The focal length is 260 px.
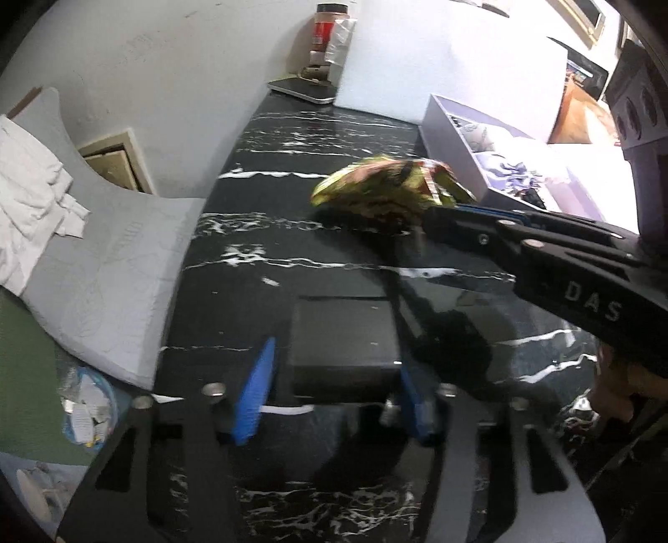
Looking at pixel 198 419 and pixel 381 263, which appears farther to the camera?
pixel 381 263

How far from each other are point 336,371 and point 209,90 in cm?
63.6

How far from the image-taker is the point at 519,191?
0.193 metres

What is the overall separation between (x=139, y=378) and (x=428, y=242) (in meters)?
0.520

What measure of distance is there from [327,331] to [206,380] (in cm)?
7.5

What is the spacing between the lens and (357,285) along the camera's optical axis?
15.8 centimetres

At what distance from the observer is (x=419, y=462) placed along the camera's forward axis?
10.0 cm

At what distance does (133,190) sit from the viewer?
0.603 m

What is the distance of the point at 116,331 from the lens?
0.371 m

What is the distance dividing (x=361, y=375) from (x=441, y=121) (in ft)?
0.876

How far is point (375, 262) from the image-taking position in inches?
6.64

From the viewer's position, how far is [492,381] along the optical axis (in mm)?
127

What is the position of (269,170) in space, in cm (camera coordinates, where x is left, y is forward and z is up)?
(5.6, 21.6, 9.0)

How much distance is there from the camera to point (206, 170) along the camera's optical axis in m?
0.627

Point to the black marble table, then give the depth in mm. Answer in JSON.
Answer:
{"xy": [317, 138], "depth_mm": 257}

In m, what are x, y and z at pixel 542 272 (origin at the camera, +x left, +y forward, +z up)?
(-0.070, 0.064, -0.001)

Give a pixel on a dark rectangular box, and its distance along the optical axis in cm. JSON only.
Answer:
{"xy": [342, 338], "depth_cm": 10.1}

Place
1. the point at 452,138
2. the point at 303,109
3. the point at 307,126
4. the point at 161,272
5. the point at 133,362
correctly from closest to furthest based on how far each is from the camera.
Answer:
the point at 452,138, the point at 307,126, the point at 303,109, the point at 133,362, the point at 161,272

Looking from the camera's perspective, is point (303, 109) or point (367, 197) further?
point (303, 109)
